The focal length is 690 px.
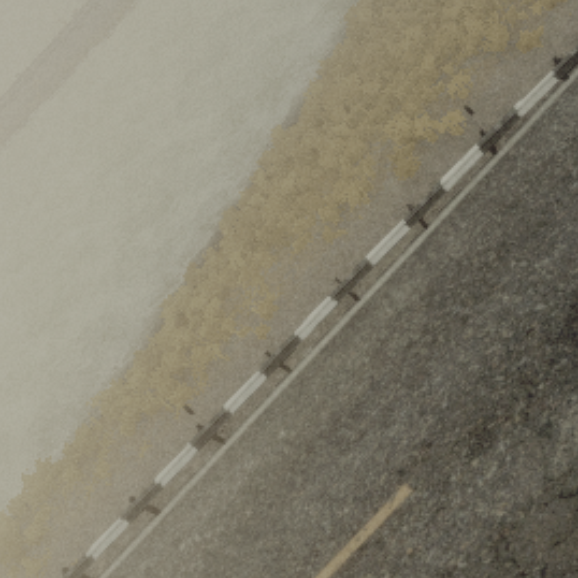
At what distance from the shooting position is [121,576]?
14.2 meters

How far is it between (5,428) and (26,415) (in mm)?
1067

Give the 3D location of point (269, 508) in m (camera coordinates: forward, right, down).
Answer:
(12.73, -0.41, 3.84)

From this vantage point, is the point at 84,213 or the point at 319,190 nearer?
the point at 319,190

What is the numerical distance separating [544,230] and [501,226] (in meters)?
0.83

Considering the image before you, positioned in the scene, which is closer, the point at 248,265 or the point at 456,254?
the point at 456,254

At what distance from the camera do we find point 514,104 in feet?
47.6

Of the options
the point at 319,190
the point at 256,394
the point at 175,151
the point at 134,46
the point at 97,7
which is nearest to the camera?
the point at 256,394

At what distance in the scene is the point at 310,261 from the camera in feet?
52.0

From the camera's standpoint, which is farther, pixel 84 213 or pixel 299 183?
pixel 84 213

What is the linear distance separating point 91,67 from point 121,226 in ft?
53.3

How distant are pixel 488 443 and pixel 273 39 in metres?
17.5

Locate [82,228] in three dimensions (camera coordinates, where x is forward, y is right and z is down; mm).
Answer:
(25551, -7946, -2381)

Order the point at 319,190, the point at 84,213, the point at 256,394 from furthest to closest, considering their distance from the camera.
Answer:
the point at 84,213, the point at 319,190, the point at 256,394

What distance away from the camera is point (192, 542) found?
44.1 feet

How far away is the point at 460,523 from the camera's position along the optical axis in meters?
10.5

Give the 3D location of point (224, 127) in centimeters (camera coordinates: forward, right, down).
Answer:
(2265, -224, -551)

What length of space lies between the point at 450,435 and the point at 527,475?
135 centimetres

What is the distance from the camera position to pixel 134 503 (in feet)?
45.1

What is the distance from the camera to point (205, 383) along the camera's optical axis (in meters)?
15.9

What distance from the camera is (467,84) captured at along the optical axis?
15.7m

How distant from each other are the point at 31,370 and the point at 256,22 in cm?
1510

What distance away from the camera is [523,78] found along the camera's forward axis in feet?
48.3
